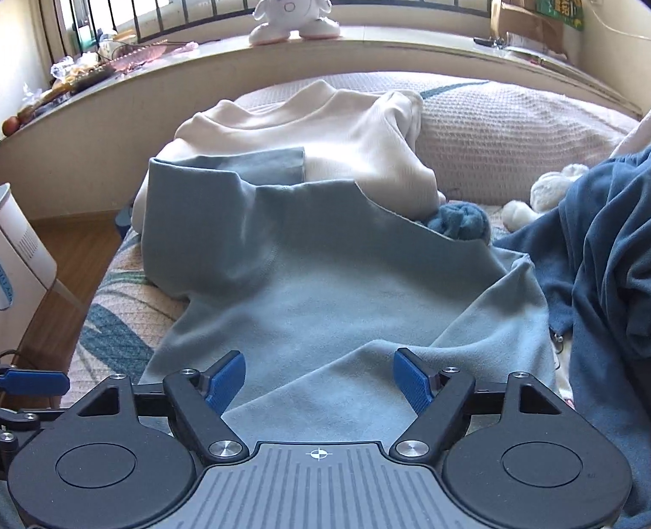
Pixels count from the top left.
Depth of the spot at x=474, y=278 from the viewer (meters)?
0.227 m
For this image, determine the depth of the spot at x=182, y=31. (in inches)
35.0 in
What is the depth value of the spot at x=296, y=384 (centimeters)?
18.4 cm
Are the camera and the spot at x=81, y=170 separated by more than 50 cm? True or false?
true
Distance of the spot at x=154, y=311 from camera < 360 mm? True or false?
true
